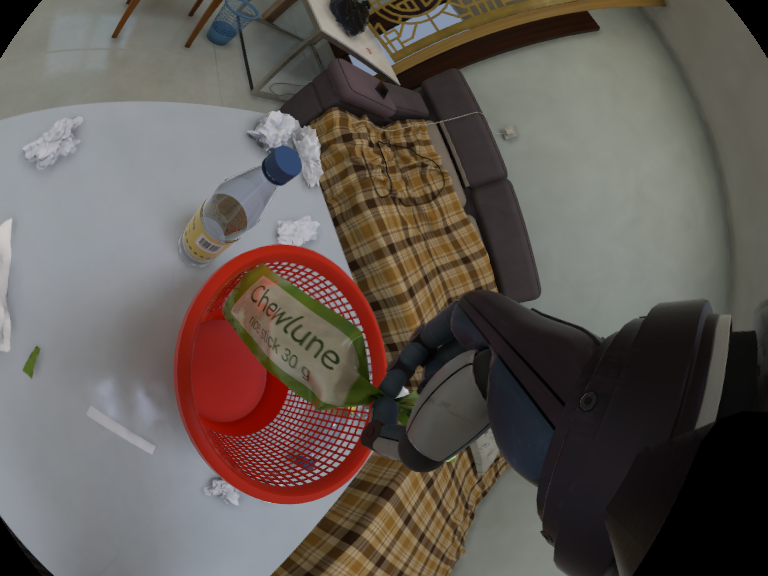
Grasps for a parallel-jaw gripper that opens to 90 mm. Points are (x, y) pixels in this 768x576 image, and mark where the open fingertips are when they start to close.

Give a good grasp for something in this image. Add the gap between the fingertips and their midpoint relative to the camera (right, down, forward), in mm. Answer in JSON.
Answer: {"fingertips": [[48, 124], [62, 166]], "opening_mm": 88, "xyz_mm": [-432, -188, 115]}

